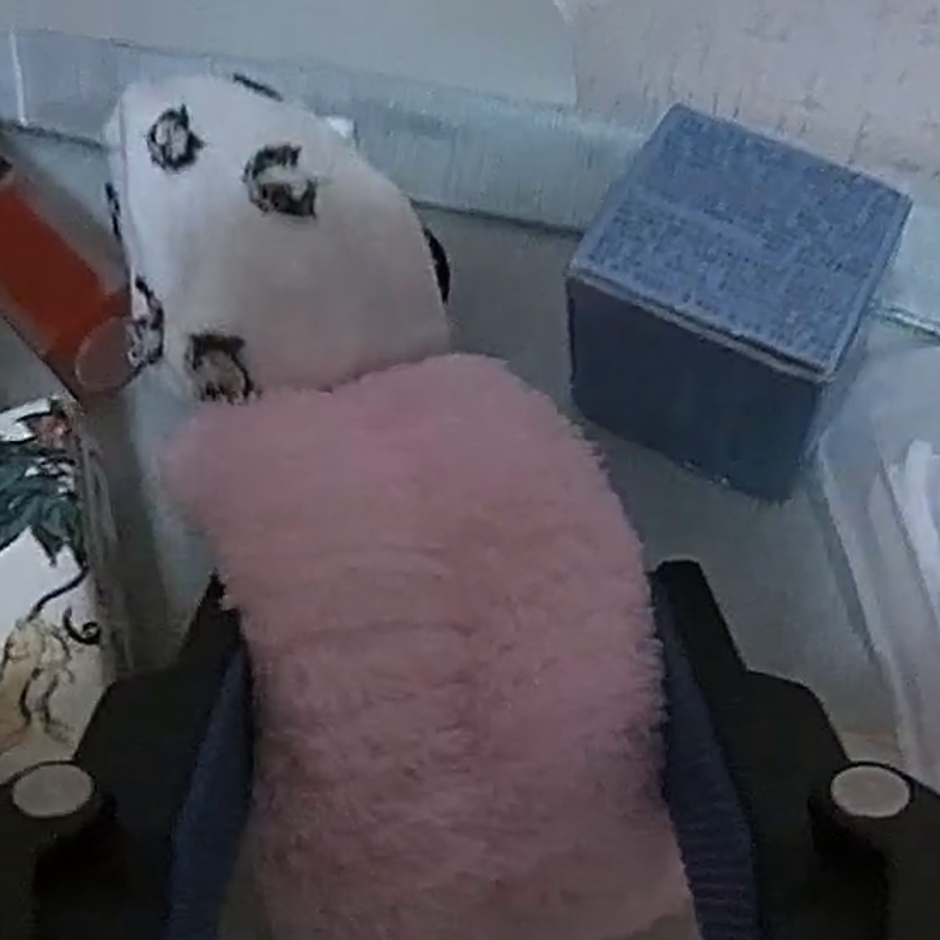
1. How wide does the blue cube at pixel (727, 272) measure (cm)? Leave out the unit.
3.7
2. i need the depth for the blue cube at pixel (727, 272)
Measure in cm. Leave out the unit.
12.7
